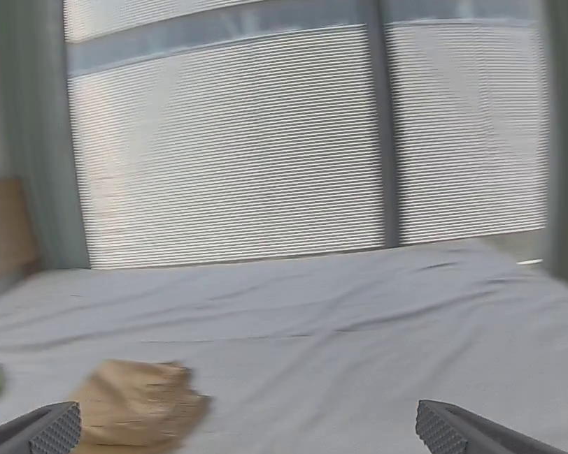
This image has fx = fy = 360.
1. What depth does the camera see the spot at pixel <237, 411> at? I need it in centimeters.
56.7 cm
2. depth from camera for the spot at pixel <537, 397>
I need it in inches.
19.8 in
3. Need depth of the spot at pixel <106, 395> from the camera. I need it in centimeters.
54.1 cm
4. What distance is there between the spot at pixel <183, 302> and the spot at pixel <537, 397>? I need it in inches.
36.7 in
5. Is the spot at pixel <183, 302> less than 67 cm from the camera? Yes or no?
no
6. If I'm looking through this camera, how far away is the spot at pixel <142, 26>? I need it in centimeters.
144.7 cm
